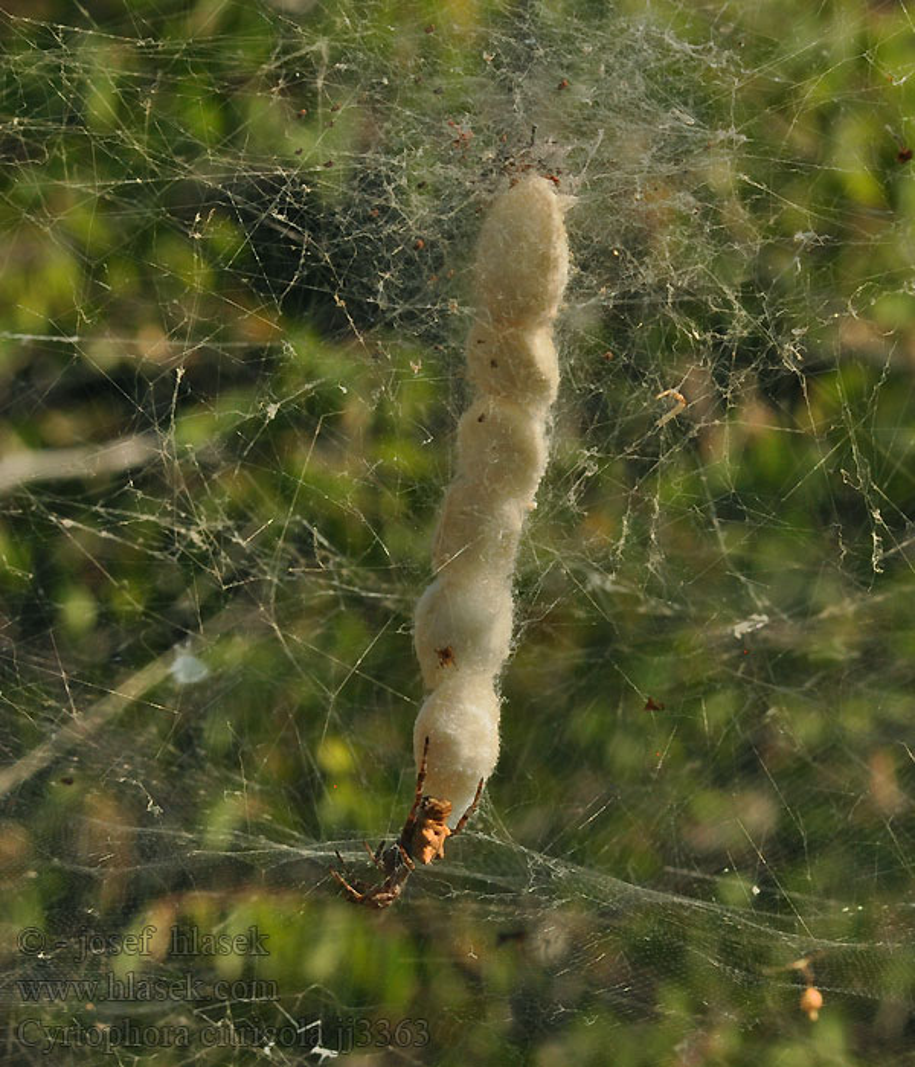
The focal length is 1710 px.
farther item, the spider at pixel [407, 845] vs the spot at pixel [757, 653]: spot at pixel [757, 653]
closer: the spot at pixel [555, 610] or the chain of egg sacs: chain of egg sacs
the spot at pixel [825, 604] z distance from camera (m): 0.249
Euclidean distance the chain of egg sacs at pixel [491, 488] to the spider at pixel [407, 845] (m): 0.042
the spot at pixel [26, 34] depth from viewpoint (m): 0.224
